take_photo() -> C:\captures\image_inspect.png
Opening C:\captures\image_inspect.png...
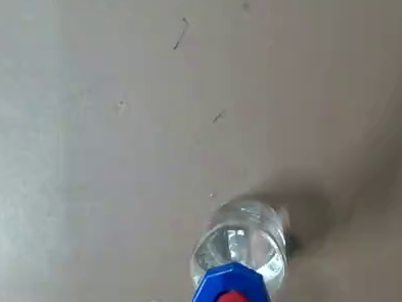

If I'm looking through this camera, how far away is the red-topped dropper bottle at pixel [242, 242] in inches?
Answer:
8.5
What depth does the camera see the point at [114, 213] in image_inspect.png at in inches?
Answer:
11.7
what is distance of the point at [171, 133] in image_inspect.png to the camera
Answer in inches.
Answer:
11.1
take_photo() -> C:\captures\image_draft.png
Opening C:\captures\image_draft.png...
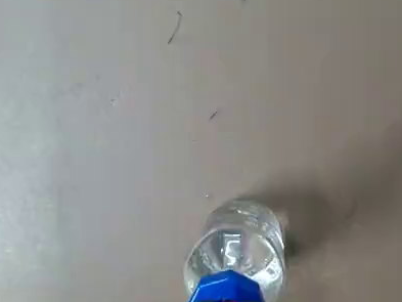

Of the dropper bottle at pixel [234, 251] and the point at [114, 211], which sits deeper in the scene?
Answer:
point at [114, 211]
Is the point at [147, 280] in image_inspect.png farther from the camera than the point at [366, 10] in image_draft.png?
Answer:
yes
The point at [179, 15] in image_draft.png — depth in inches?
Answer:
10.2
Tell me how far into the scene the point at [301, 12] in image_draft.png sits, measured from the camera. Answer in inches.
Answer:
9.7
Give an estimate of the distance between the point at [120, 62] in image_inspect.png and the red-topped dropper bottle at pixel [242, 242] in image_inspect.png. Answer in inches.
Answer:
5.9
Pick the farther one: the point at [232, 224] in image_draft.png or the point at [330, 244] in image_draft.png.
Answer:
point at [330, 244] in image_draft.png
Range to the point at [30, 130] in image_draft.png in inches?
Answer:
11.3
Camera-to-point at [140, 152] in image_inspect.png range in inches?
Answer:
11.3
